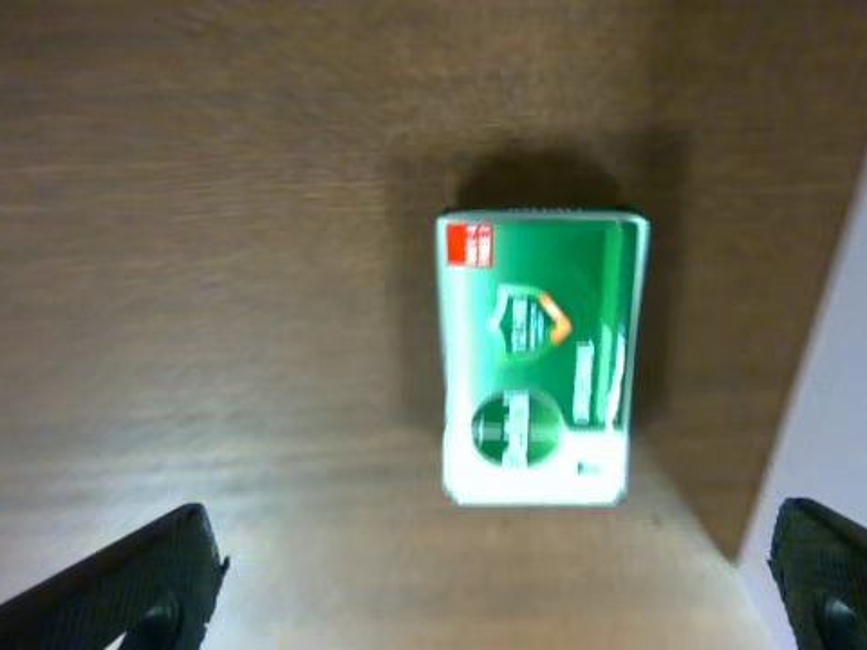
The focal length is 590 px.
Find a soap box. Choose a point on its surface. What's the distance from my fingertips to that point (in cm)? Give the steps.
Where the fingertips would meet: at (497, 533), depth ≈ 9.5 cm
Soap box: at (537, 354), depth ≈ 16.3 cm
Forward = object depth - fingertip depth = 16.3 - 9.5 = 6.8 cm
Right of the fingertips ≈ 1.0 cm
Down from the fingertips ≈ -2.6 cm
Distance = √(forward² + right² + down²) = √(6.8² + 1.0² + (-2.6)²) = 7.3 cm
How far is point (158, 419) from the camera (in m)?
0.203
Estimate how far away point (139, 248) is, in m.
0.183
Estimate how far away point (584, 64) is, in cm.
16.5
